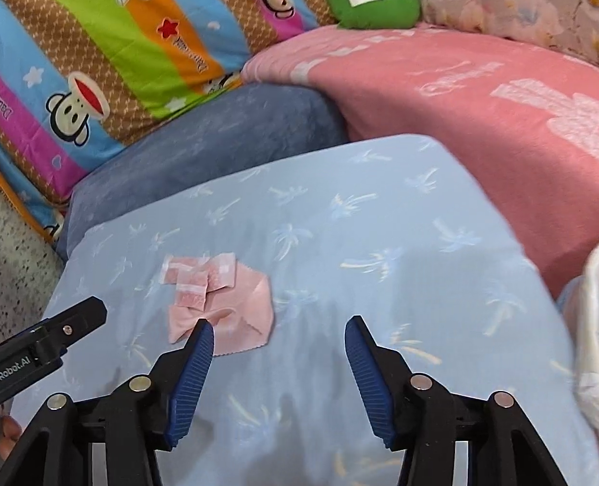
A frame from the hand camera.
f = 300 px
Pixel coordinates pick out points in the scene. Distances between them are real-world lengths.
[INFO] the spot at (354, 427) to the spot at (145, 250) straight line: 0.344 m
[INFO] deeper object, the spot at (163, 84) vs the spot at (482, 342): the spot at (163, 84)
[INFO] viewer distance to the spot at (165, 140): 0.736 m
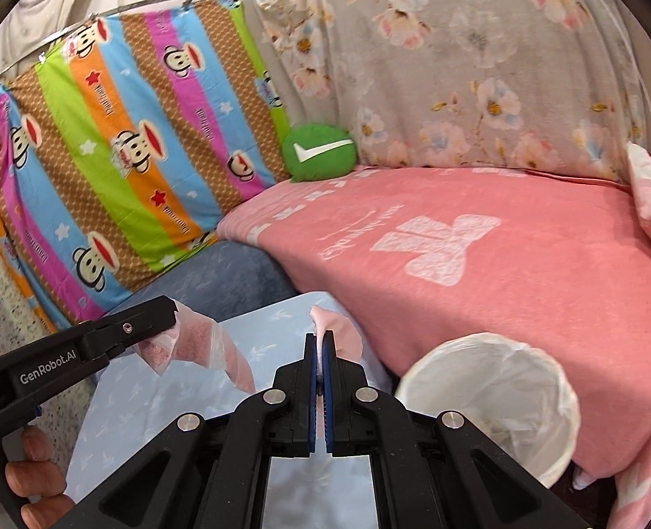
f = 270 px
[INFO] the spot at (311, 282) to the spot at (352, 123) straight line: 0.832 m
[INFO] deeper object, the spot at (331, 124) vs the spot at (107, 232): the spot at (331, 124)
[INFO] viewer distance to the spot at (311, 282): 0.691 m
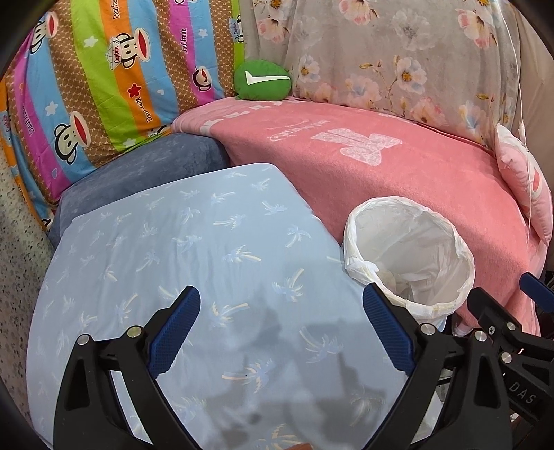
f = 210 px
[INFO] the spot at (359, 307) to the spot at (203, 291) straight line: 0.203 m
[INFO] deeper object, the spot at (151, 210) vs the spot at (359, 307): the spot at (151, 210)
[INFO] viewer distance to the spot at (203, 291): 0.263 m
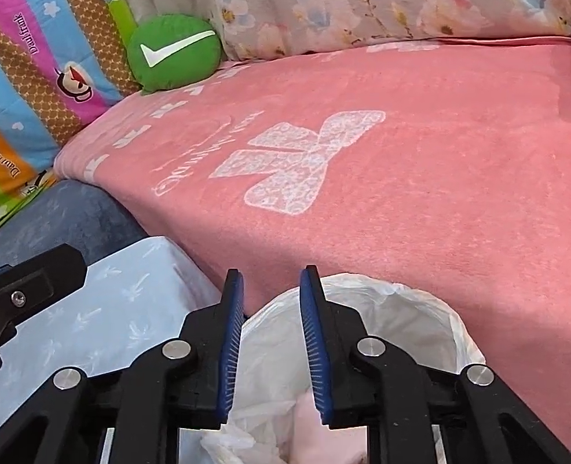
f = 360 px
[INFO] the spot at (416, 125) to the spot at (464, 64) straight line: 0.262 m
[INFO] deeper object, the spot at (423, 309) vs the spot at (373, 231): the spot at (373, 231)
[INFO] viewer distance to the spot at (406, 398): 0.067 m
